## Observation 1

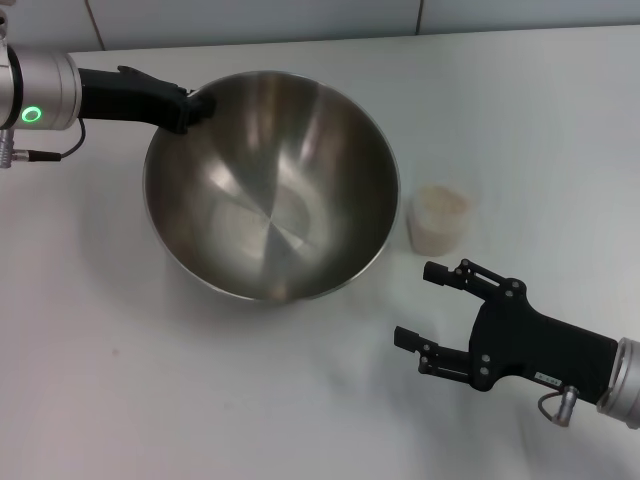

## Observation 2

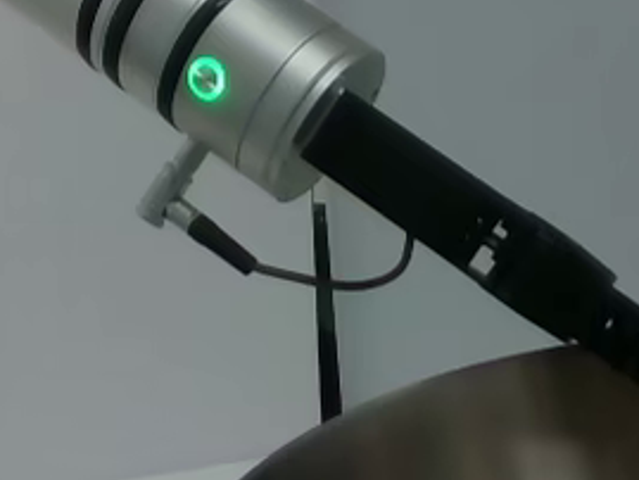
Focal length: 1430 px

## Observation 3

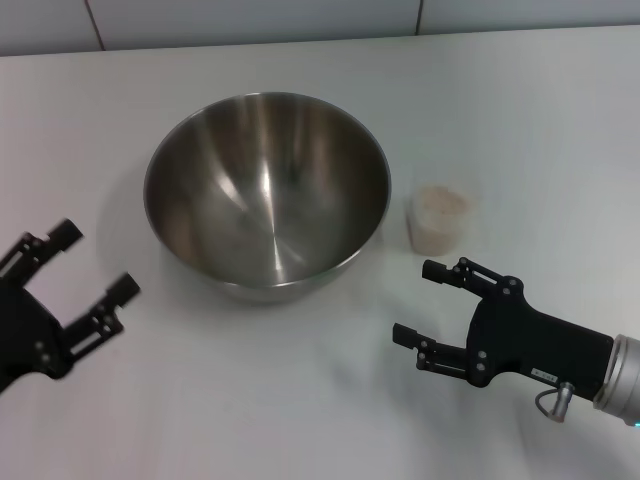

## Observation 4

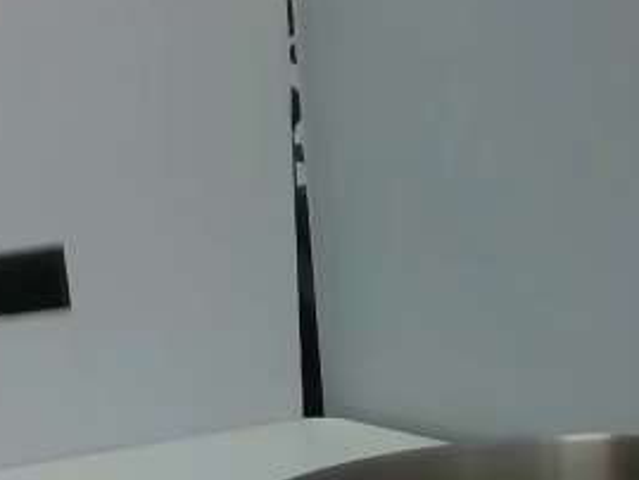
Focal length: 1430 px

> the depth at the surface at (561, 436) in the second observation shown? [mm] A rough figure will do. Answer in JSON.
{"value_mm": 459}
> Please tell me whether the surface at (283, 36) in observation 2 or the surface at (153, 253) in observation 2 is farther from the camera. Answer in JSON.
{"value": "surface at (153, 253) in observation 2"}
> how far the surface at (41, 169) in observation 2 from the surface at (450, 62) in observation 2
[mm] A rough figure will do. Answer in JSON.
{"value_mm": 252}
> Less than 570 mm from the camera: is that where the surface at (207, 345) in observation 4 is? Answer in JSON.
{"value": false}
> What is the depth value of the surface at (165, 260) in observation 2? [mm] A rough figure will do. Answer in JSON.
{"value_mm": 899}
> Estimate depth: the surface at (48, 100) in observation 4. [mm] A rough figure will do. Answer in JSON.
{"value_mm": 854}
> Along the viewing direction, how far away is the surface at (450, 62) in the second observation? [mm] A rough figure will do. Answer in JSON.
{"value_mm": 872}
